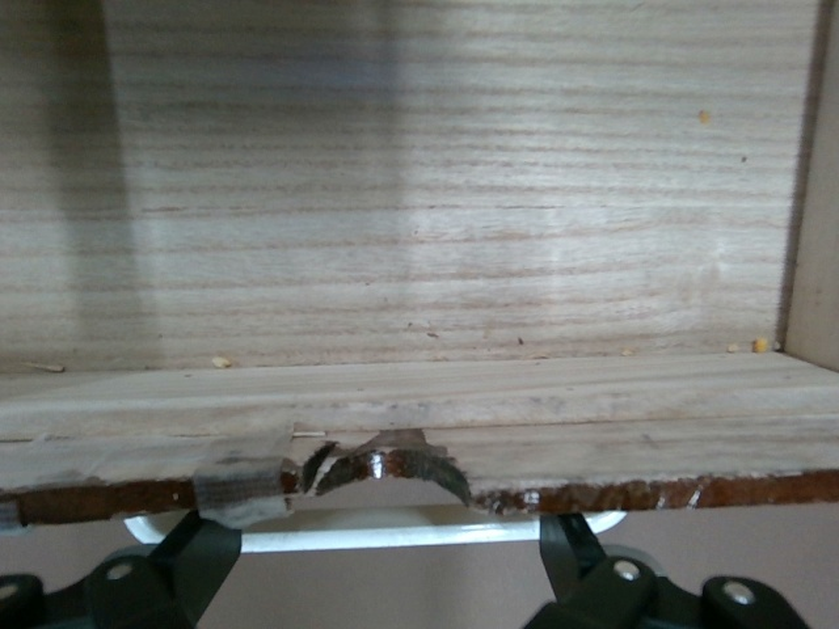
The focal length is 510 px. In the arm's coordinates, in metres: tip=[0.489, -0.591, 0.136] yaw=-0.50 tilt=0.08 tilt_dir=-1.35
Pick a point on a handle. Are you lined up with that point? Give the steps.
Handle: at (382, 531)
Spot straight below the gripper: (392, 462)
Error right in the picture ≈ -0.005 m
Error up in the picture ≈ -0.028 m
Picture right, in the arm's axes = (cos(yaw), sin(yaw)) = (cos(-0.50), sin(-0.50)) = (0.878, -0.479)
Picture up, in the arm's axes = (-sin(yaw), cos(yaw)) = (0.479, 0.878)
Move = error right × picture right + error up × picture up = -0.005 × (0.878, -0.479) + (-0.028) × (0.479, 0.878) = (-0.018, -0.022) m
Target = tip + move = (0.489, -0.591) + (-0.018, -0.022) = (0.471, -0.613) m
Distance to move = √((-0.018)² + (-0.022)²) = 0.028 m
Lined up (within 0.02 m)? 0.028 ≥ 0.02, so no
